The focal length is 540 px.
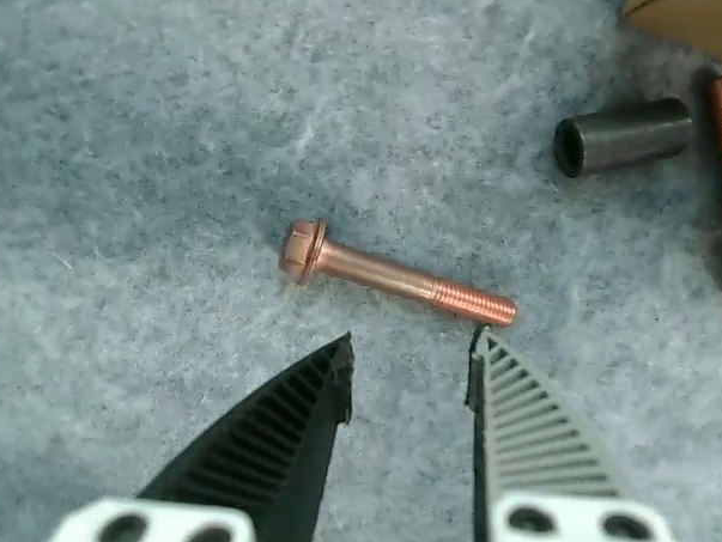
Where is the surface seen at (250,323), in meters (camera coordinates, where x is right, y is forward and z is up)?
(-0.034, 0.167, -0.016)

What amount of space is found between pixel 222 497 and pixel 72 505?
0.373 ft

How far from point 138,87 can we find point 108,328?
0.234 feet

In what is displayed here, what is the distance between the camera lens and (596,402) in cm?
18.2

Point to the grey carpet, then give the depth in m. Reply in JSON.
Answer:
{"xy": [127, 132], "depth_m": 0.159}

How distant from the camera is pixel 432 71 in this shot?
0.542 ft

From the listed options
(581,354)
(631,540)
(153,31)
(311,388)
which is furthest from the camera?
(581,354)

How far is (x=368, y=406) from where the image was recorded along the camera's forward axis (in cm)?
17.4

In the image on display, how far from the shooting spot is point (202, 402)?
169mm

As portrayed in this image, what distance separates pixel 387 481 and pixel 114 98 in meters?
0.14

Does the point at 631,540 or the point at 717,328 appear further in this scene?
the point at 717,328

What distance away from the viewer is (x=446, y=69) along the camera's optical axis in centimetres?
16.5

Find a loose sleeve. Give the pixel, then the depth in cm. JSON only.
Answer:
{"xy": [625, 134], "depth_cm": 15.8}

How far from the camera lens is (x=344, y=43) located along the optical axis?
162 mm

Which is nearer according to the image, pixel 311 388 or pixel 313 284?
pixel 311 388

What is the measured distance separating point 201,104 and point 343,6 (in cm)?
5.1

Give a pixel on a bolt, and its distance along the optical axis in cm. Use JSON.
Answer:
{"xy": [390, 271], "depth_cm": 16.3}

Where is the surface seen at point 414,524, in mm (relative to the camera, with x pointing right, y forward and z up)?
(18, 180, -85)

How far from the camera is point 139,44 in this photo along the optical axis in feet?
0.52

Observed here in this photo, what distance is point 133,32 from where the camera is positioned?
0.16 m
